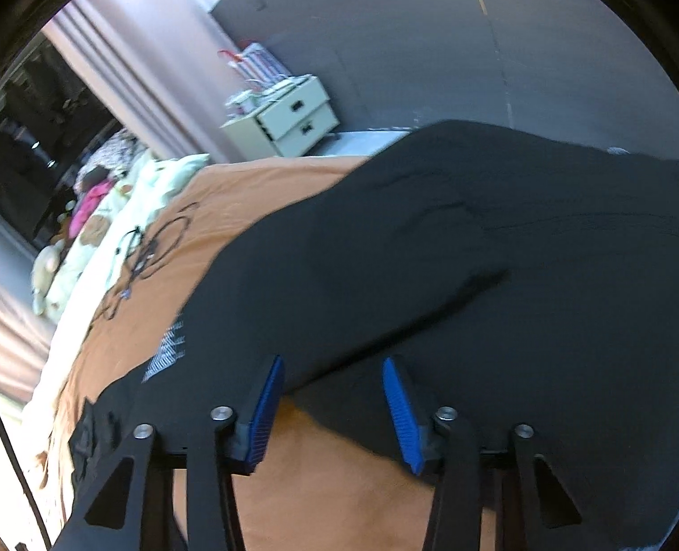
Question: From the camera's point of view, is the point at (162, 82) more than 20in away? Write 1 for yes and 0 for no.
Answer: 1

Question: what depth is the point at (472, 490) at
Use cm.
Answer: 5cm.

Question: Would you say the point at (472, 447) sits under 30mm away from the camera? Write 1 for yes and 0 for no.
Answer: 0

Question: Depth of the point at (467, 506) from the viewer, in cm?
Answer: 4cm.

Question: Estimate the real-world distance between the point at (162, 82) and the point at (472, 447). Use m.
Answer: 1.81m.

